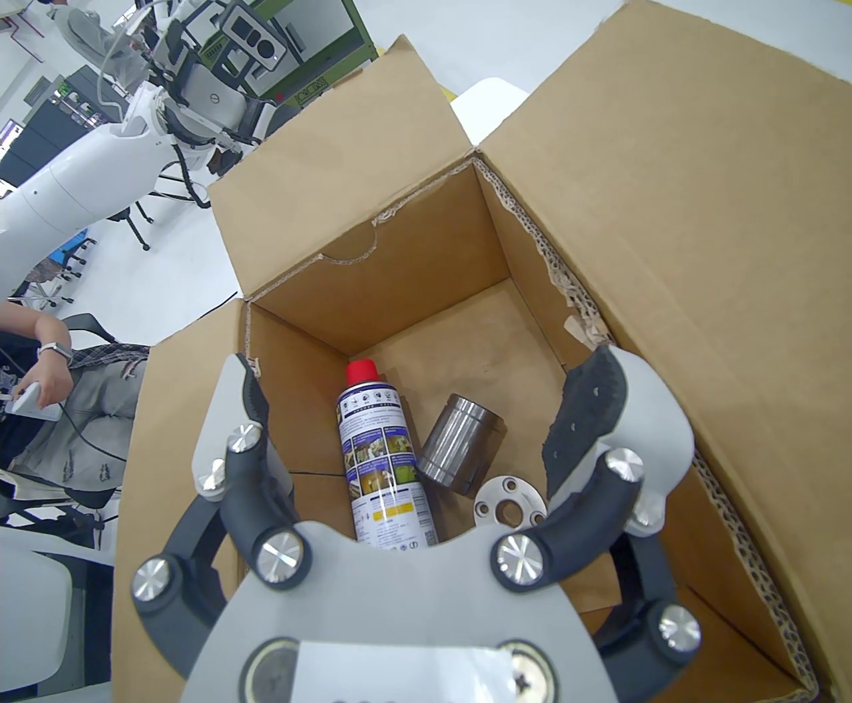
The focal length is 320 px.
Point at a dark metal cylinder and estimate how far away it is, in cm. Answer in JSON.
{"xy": [459, 443], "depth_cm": 25.8}
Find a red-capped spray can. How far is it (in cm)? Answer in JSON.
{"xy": [387, 451], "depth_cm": 26.7}
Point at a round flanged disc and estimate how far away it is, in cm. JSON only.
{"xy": [510, 505], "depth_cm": 25.3}
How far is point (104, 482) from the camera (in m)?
0.70
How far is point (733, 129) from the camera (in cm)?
11.6
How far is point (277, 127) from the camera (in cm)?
32.4
